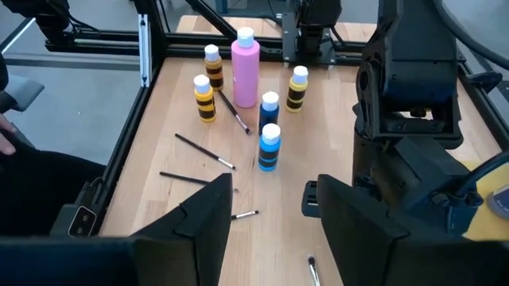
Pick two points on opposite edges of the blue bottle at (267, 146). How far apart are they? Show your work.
Actual size ≈ 3.1 cm
Opposite edges: (260, 146), (279, 148)
Size in pixels = √((279 − 260)² + (148 − 146)²) = 19 px
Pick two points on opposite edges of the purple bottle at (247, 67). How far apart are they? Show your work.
Actual size ≈ 4.6 cm
Opposite edges: (233, 67), (258, 67)
Size in pixels = 258 − 233 = 25 px
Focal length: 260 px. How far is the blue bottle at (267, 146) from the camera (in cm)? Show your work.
Depth = focal length × actual size ÷ size in pixels = 260 × 3.1 ÷ 19 = 42.4 cm
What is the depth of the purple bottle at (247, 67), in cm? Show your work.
Depth = focal length × actual size ÷ size in pixels = 260 × 4.6 ÷ 25 = 47.8 cm
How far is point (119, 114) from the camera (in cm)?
160.9
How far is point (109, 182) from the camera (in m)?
0.440
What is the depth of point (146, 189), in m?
0.439
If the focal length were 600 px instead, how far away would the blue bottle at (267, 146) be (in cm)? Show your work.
Depth = focal length × actual size ÷ size in pixels = 600 × 3.1 ÷ 19 = 97.9 cm
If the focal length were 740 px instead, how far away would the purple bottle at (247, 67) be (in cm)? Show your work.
Depth = focal length × actual size ÷ size in pixels = 740 × 4.6 ÷ 25 = 136.2 cm
